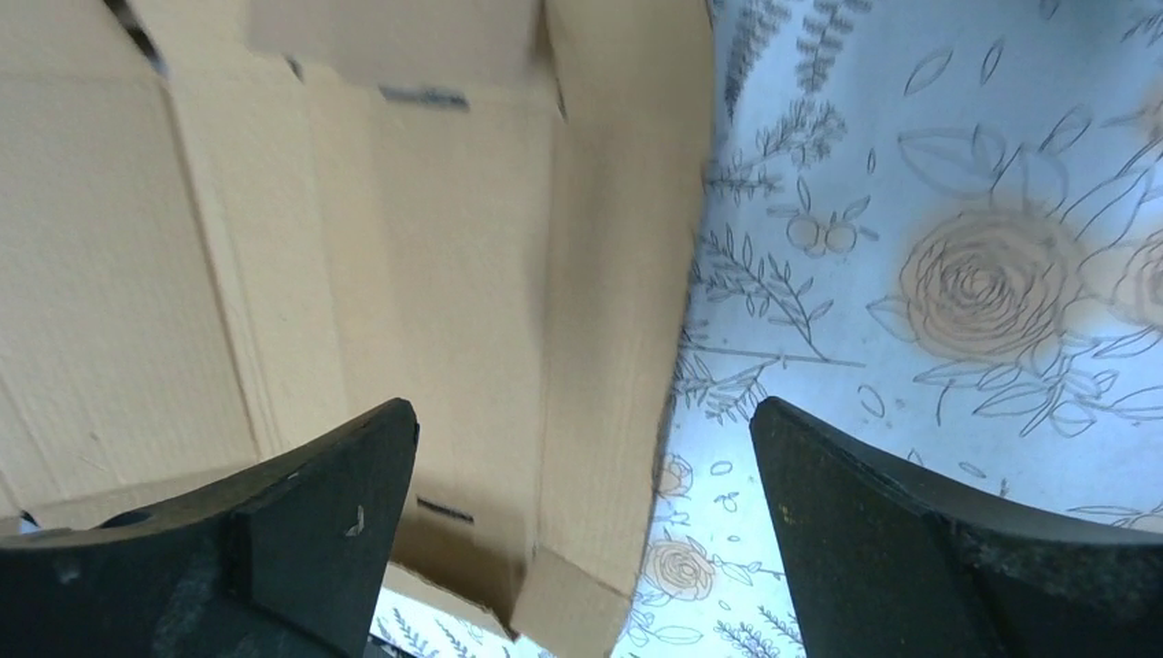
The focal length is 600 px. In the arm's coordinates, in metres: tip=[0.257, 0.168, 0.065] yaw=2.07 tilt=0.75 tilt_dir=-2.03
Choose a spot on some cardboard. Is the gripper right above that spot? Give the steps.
Cardboard: pixel (309, 247)
Spot straight below the gripper: (666, 348)
Offset right in the image ≈ -0.129 m
Offset up in the image ≈ 0.031 m
Image right, in the arm's axes = (cos(yaw), sin(yaw)) = (cos(2.07), sin(2.07)) = (-0.479, 0.878)
Image up, in the arm's axes = (-sin(yaw), cos(yaw)) = (-0.878, -0.479)
Move = offset right * image right + offset up * image up = -0.129 * (-0.479, 0.878) + 0.031 * (-0.878, -0.479) = (0.035, -0.128) m
Target = tip + move = (0.257, 0.168) + (0.035, -0.128) = (0.292, 0.040) m
Distance to move = sqrt(0.035^2 + (-0.128)^2) = 0.133 m
Lined up (within 0.02 m)? 0.133 >= 0.02, so no
